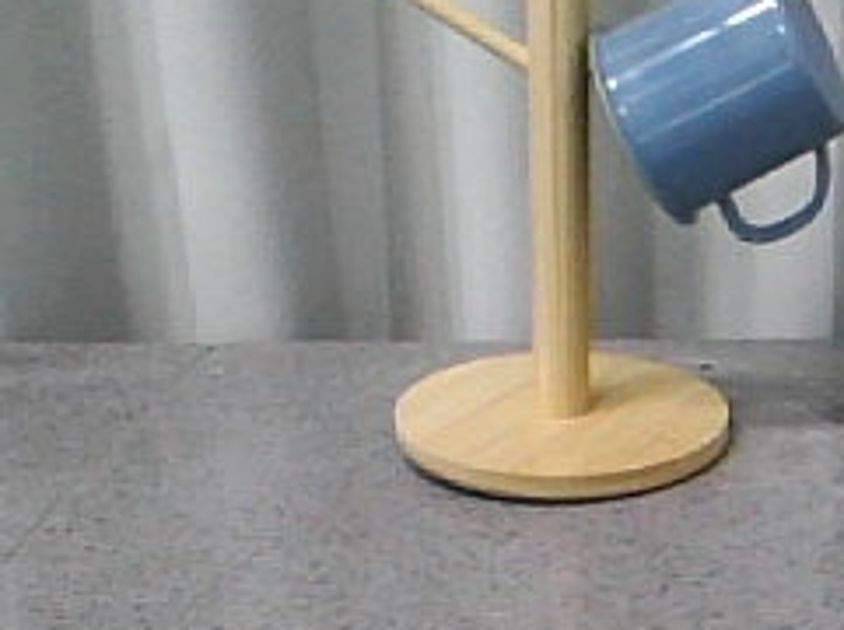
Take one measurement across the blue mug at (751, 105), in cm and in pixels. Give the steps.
Actual size ≈ 7.4 cm
Endpoints: (634, 164), (835, 63)
Apparent size = √((835 − 634)² + (164 − 63)²) = 225 px
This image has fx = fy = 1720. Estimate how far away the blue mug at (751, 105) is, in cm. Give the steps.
Depth = focal length × actual size ÷ apparent size = 1720 × 7.4 ÷ 225 = 56.6 cm
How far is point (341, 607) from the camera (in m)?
0.526
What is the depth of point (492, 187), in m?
0.753
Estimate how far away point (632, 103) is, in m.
0.556
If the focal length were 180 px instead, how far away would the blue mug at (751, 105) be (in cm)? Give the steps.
Depth = focal length × actual size ÷ apparent size = 180 × 7.4 ÷ 225 = 5.9 cm
